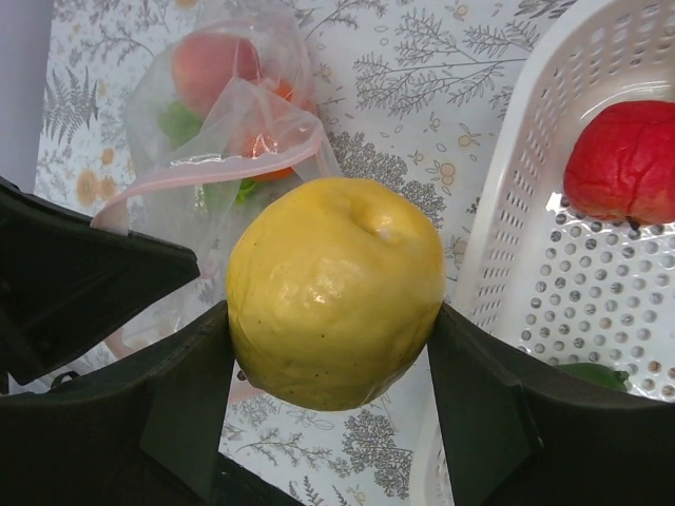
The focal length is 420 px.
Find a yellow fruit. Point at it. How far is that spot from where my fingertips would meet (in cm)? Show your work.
Where the fingertips would meet: pixel (333, 311), depth ≈ 14.9 cm
Yellow fruit: pixel (335, 281), depth ≈ 10.8 cm
Forward = object depth - fingertip depth = 10.8 - 14.9 = -4.1 cm
Right of the fingertips ≈ 0.1 cm
Down from the fingertips ≈ -1.3 cm
Straight-line distance = √(forward² + right² + down²) = √((-4.1)² + 0.1² + (-1.3)²) = 4.3 cm
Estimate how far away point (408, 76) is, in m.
0.324
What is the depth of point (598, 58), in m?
0.231
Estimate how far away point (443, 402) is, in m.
0.122
